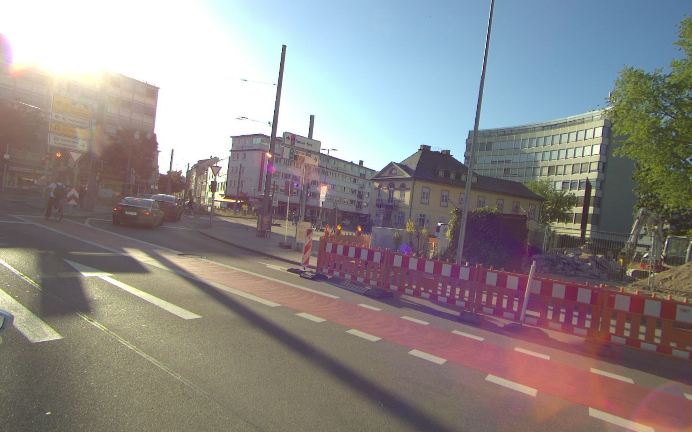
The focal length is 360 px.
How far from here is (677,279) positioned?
13.4 metres

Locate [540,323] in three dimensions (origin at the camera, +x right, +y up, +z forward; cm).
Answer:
(368, -179, 679)

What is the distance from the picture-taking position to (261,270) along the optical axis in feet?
33.3

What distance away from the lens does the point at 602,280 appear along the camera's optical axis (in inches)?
596

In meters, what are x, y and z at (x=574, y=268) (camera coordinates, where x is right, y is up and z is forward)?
(10.38, -1.87, 16.25)

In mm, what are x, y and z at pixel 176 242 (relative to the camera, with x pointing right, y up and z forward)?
(-6769, -627, 14075)

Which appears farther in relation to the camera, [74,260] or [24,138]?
[24,138]

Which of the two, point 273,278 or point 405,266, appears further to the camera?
point 273,278

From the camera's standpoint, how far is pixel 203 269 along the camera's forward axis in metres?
8.83

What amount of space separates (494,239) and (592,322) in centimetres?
494

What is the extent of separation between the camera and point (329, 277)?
32.7 ft

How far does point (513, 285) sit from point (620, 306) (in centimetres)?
171

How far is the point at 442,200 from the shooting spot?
57273 mm

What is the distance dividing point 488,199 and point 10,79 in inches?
2831

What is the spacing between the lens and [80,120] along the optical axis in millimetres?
20581

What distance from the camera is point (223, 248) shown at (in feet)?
46.1

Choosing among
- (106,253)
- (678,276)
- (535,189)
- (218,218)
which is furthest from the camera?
(535,189)

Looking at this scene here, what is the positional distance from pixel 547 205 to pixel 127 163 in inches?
2984

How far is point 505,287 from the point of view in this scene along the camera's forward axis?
23.6 feet

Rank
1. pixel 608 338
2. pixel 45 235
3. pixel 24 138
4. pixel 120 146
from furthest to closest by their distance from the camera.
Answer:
pixel 120 146, pixel 24 138, pixel 45 235, pixel 608 338

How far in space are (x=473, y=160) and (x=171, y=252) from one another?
9730mm

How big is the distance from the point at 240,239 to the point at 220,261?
779 cm
